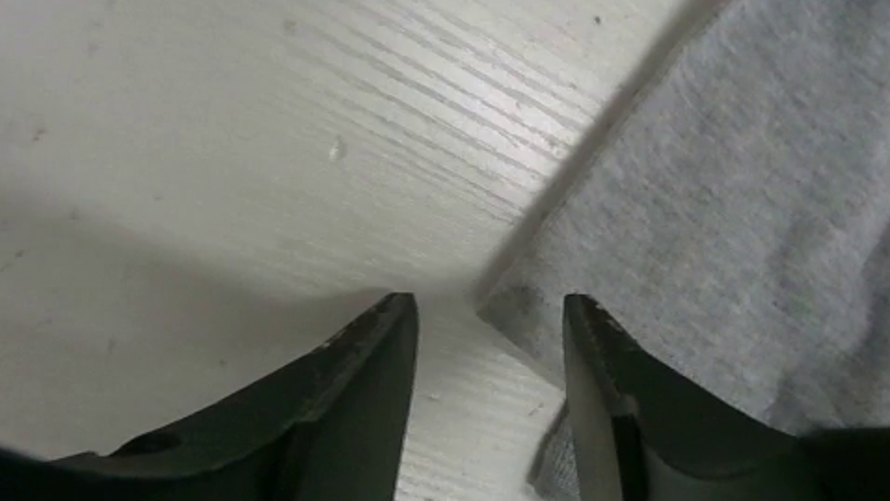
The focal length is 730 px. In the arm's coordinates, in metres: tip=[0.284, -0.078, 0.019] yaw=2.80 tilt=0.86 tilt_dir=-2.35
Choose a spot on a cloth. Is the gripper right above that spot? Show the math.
Cloth: pixel (846, 218)
Spot straight below the gripper: (466, 301)
Offset right in the image ≈ 0.114 m
Offset up in the image ≈ 0.013 m
Image right, in the arm's axes = (cos(yaw), sin(yaw)) = (cos(2.80), sin(2.80)) = (-0.942, 0.335)
Image up, in the arm's axes = (-sin(yaw), cos(yaw)) = (-0.335, -0.942)
Move = offset right × image right + offset up × image up = 0.114 × (-0.942, 0.335) + 0.013 × (-0.335, -0.942) = (-0.112, 0.026) m
New position = tip + move = (0.284, -0.078) + (-0.112, 0.026) = (0.172, -0.052) m
Length of the move = √((-0.112)² + 0.026²) = 0.115 m
Lined up (within 0.02 m)? 0.115 ≥ 0.02, so no
